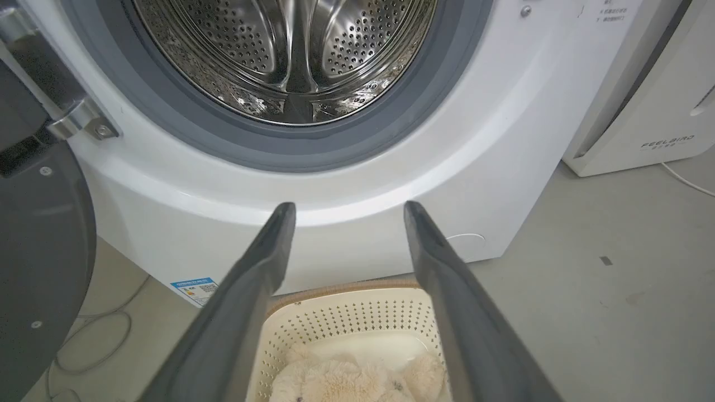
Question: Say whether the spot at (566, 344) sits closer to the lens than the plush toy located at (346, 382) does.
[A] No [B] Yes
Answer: [A] No

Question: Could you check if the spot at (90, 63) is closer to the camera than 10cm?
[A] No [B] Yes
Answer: [A] No

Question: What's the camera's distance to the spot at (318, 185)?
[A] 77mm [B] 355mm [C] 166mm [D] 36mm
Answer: [B] 355mm

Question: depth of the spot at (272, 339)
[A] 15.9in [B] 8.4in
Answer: [A] 15.9in

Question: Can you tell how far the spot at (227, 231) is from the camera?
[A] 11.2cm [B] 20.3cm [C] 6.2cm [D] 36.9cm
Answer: [D] 36.9cm

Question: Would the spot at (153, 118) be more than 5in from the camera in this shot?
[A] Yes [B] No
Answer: [A] Yes

